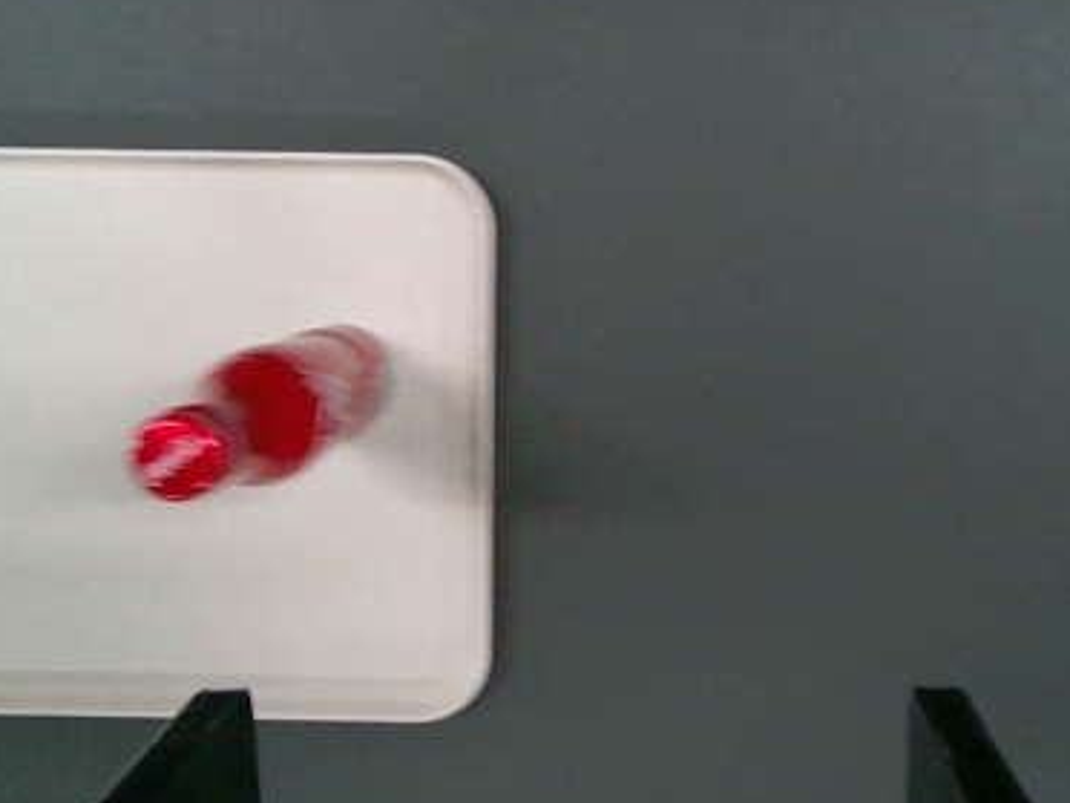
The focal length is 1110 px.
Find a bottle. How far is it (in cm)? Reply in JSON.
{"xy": [277, 401], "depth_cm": 39.1}
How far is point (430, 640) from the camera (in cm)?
52.6
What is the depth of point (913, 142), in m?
0.516
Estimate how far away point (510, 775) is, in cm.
53.5
